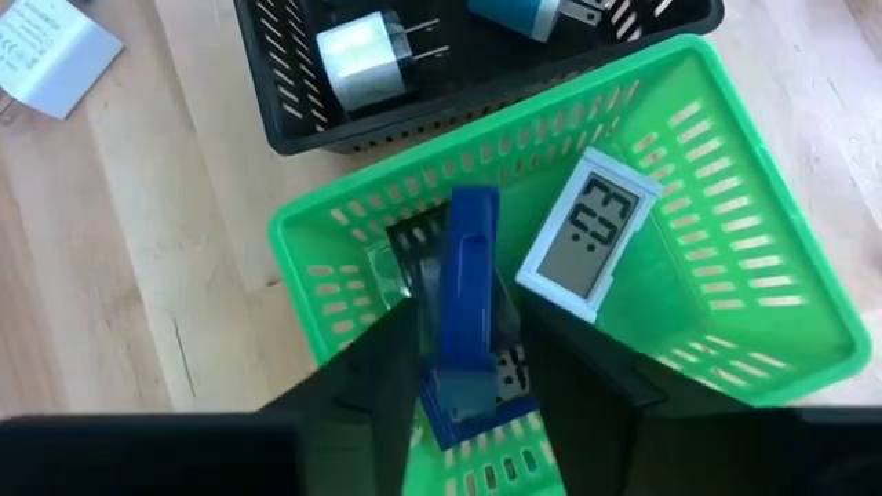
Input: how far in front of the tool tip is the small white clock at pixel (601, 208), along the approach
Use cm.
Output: 7.6 centimeters
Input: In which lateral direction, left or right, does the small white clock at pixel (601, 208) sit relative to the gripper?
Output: Right
